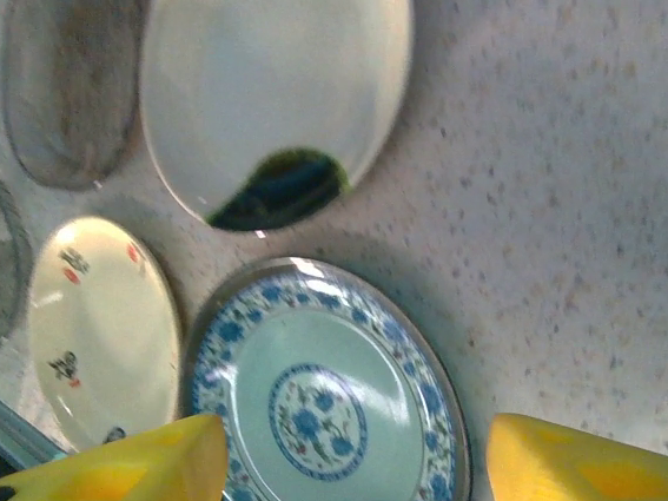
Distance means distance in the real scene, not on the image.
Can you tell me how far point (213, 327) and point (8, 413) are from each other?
27.5cm

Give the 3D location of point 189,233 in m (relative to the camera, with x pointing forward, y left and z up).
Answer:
(0.255, 0.079, 0.009)

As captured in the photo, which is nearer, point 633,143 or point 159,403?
point 633,143

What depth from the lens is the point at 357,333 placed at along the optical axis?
0.20 metres

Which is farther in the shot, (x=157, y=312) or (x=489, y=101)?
(x=157, y=312)

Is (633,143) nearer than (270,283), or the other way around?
(633,143)

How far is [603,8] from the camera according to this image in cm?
14.7

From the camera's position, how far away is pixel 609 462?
67 millimetres

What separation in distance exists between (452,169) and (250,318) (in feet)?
0.39

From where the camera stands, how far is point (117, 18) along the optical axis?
280 mm

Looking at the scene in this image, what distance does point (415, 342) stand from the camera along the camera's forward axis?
17.3cm

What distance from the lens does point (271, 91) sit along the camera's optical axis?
0.22m

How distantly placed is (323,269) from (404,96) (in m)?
0.08

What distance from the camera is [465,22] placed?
17.1 cm

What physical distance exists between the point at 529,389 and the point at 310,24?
0.577 ft

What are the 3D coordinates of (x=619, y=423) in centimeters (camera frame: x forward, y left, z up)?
(14.7, -9.5, -5.8)

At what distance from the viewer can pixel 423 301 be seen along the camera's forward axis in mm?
183

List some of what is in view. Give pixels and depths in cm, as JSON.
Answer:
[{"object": "blue-green plate", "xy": [324, 403], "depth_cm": 20.6}]
